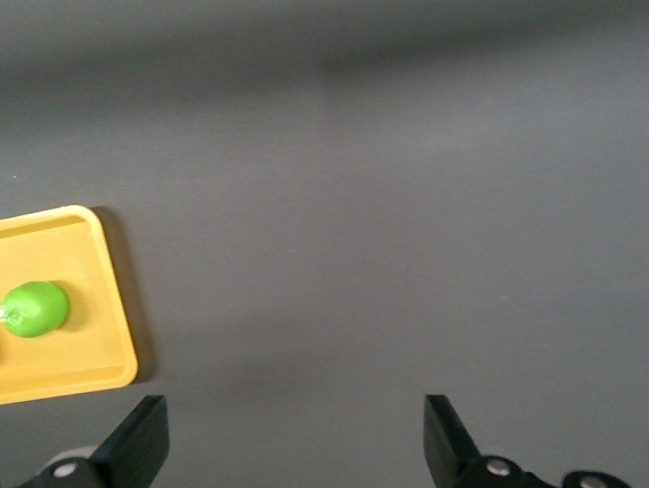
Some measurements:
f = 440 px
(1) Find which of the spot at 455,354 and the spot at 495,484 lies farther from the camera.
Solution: the spot at 455,354
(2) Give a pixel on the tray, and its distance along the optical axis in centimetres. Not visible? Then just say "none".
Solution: 87,374, 63.8cm
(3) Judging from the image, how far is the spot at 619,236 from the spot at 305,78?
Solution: 44.7cm
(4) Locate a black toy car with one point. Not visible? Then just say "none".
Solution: none
